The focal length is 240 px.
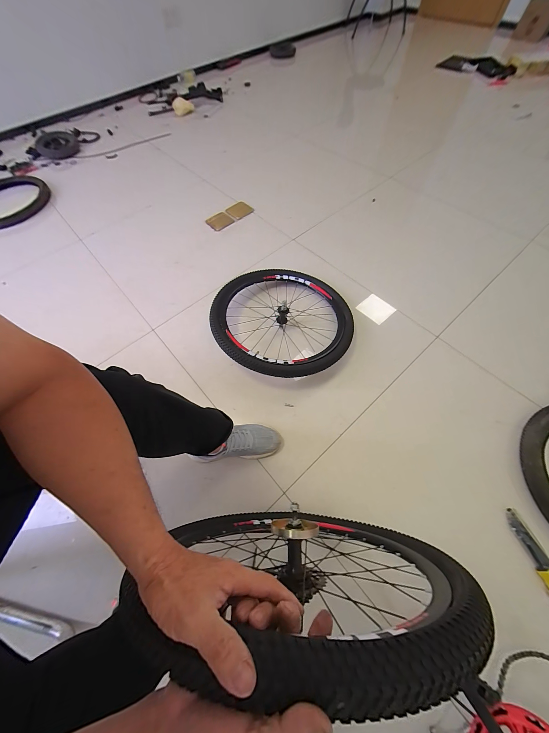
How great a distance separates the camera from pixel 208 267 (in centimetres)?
116.5

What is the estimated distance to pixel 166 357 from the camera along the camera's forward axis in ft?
3.058

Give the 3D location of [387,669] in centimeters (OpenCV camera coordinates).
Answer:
(9.1, 24.3, 19.4)

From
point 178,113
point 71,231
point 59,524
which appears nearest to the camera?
point 59,524

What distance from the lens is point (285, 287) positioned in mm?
1056

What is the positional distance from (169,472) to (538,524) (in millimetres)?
1023

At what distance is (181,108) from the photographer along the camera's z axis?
1.611 metres

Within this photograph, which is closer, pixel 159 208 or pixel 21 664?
pixel 21 664

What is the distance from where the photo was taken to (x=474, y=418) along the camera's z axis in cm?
77.8

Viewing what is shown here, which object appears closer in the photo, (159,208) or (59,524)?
(59,524)

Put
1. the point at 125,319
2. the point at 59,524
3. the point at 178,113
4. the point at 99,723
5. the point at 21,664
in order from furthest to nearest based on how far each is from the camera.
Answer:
the point at 178,113
the point at 125,319
the point at 59,524
the point at 21,664
the point at 99,723

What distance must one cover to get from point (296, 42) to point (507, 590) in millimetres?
2683

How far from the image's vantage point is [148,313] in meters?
1.036

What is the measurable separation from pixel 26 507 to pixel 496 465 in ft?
3.527

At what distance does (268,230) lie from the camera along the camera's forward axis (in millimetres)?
1250

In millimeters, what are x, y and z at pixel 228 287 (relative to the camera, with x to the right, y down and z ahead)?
(-181, -310, 951)

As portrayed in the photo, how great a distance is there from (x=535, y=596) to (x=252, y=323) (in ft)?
3.442

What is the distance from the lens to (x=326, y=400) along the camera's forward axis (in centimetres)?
82.2

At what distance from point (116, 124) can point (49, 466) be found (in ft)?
7.594

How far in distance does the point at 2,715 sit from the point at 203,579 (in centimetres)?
27.4

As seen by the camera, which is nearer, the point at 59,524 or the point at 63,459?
the point at 63,459

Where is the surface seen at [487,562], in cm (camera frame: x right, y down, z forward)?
(54.7, 50.3, 61.9)

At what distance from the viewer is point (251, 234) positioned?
1.233m
